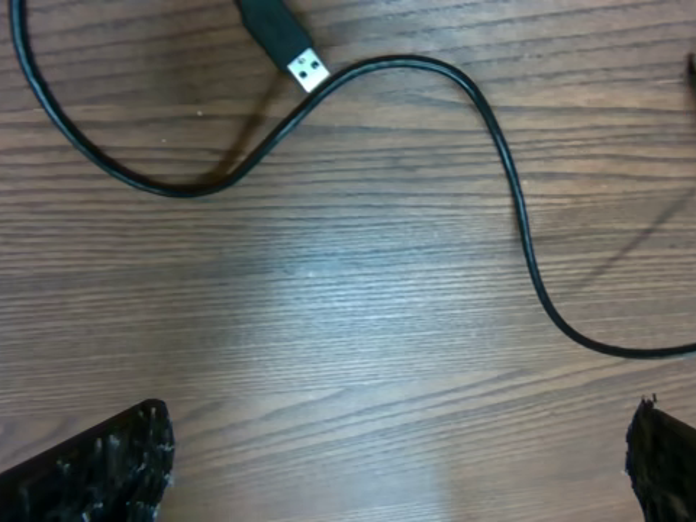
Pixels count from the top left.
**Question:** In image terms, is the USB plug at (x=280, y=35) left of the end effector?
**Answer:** Yes

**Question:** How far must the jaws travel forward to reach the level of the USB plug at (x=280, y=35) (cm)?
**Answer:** Around 11.9 centimeters

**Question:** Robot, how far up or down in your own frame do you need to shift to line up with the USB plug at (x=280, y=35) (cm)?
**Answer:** Up: 7.1 centimeters

